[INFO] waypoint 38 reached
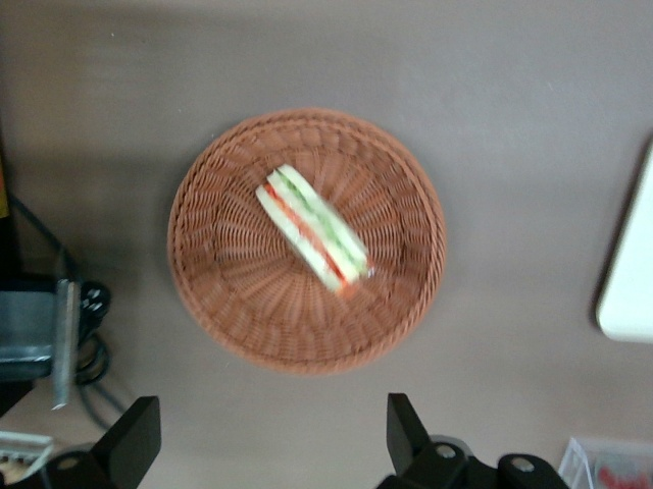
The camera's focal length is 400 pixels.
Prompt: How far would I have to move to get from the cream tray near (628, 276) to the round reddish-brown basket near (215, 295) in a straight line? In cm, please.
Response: That's roughly 50.5 centimeters.

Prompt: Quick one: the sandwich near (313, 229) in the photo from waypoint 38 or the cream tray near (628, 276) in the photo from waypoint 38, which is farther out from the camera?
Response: The cream tray, by depth.

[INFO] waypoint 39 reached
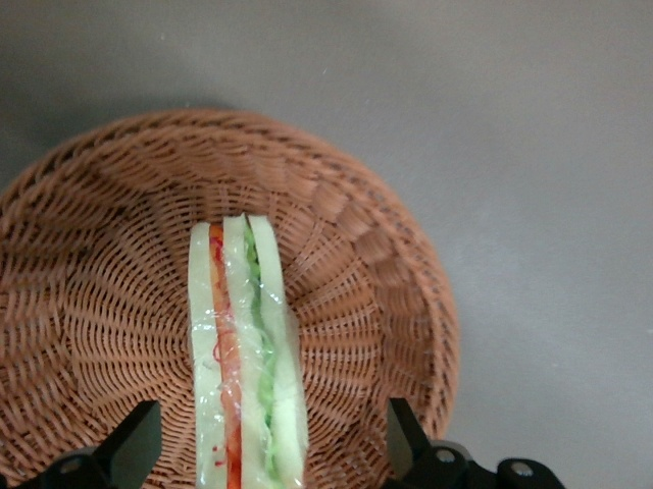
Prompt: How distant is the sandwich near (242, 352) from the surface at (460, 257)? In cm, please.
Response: It's about 16.7 centimeters.

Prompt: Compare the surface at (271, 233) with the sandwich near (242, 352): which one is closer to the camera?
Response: Should be the sandwich near (242, 352).

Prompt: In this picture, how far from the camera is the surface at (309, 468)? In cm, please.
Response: Close to 28.4 centimeters.

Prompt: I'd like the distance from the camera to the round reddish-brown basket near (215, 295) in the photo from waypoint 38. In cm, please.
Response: Close to 46.1 centimeters.

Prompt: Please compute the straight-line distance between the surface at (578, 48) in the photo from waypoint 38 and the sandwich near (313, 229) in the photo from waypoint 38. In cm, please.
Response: That's roughly 34.3 centimeters.

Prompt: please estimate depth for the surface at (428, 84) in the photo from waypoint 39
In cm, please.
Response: About 25.9 centimeters.

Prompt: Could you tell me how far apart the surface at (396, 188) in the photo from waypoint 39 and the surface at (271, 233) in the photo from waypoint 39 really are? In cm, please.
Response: It's about 9.3 centimeters.

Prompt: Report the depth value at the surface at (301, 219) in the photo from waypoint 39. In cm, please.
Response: The surface at (301, 219) in the photo from waypoint 39 sits about 25.7 centimeters away.

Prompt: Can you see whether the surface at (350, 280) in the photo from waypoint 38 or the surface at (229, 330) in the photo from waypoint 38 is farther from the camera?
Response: Probably the surface at (229, 330) in the photo from waypoint 38.

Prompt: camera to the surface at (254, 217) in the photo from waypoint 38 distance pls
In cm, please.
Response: About 44.8 centimeters.

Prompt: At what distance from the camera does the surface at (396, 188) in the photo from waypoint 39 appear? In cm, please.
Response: Maybe 26.9 centimeters.

